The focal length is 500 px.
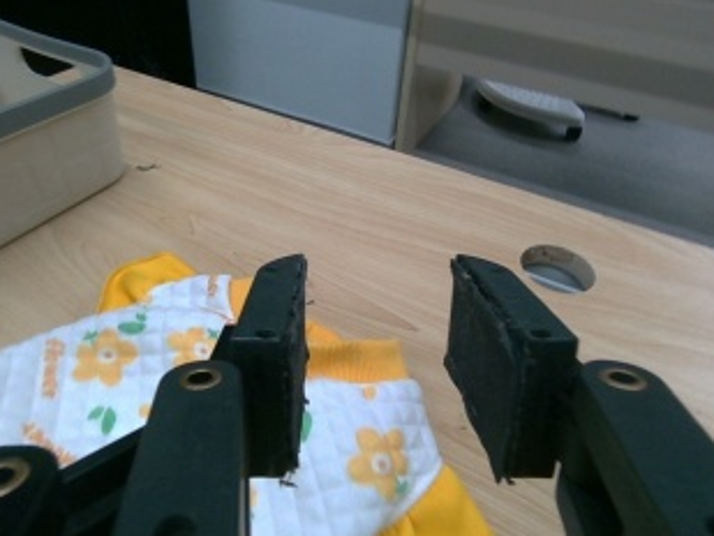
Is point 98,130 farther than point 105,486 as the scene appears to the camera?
Yes

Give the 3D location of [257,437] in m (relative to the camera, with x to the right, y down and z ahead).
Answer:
(-0.015, 0.026, 0.076)

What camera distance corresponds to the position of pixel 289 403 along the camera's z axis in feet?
0.247

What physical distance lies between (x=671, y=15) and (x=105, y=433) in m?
1.301

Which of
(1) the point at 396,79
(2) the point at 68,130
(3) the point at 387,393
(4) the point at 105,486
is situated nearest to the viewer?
(4) the point at 105,486

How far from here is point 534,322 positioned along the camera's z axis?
0.077 metres

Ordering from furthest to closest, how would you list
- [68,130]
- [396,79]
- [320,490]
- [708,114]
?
[396,79] > [708,114] > [68,130] > [320,490]

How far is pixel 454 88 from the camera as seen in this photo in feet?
5.796

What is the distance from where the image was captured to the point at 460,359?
3.93 inches

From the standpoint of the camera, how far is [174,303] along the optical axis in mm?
269

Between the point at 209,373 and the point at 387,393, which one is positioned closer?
the point at 209,373

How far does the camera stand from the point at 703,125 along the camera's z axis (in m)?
1.164

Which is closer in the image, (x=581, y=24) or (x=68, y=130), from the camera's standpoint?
(x=68, y=130)

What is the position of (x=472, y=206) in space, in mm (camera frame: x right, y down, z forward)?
(89, -48, 395)

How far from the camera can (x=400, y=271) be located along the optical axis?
1.090ft

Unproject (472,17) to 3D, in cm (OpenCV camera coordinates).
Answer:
(28.0, -61.0, 122.6)

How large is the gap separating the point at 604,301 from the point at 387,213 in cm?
15.8

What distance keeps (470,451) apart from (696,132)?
1.974 metres

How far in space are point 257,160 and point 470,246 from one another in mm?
193

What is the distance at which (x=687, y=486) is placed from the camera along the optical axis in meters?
0.051

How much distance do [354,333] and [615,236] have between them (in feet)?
0.724

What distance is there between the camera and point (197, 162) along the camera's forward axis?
0.415 metres

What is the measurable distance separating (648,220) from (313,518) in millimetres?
1428
